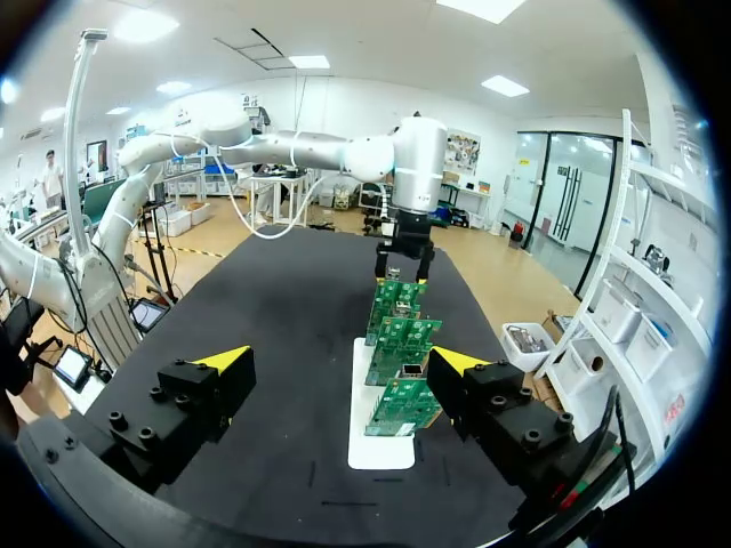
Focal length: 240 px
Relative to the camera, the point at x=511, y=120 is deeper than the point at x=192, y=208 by forty-six centimetres.
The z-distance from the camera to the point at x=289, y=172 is two hundred fifty-seven centimetres.
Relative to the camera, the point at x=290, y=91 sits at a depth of three hundred sixty-four centimetres.
